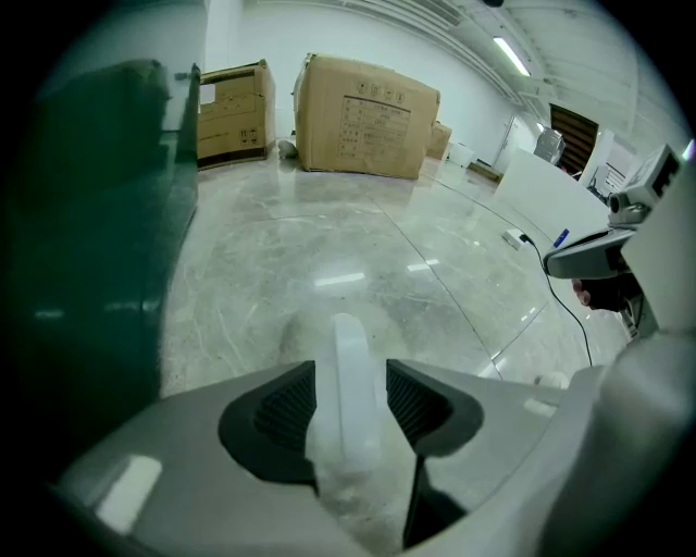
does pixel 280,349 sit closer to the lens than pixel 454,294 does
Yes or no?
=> Yes.
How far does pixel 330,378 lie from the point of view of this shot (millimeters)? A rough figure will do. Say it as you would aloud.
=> One hundred thirty-seven millimetres.
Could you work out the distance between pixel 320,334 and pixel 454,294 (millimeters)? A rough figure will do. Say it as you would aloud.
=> Two hundred thirty millimetres.
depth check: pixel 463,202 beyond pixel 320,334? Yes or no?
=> Yes.
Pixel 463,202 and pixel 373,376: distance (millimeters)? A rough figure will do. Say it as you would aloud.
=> Eight hundred fifty-six millimetres.
